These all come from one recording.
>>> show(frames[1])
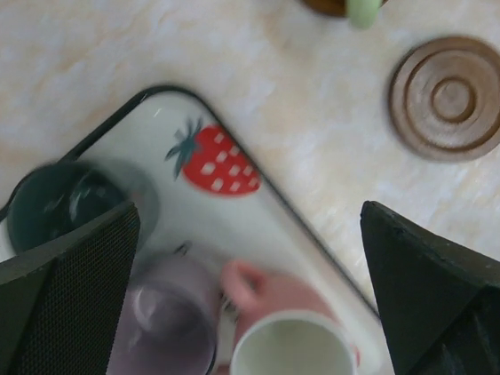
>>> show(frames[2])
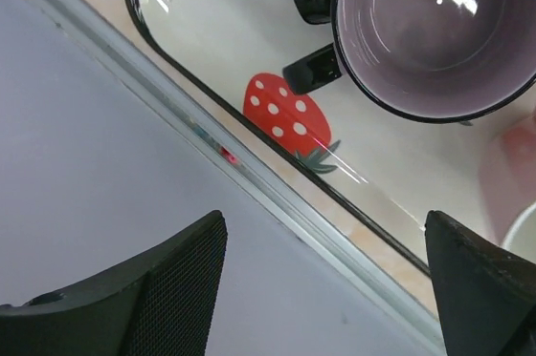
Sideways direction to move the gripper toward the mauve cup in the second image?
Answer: Right.
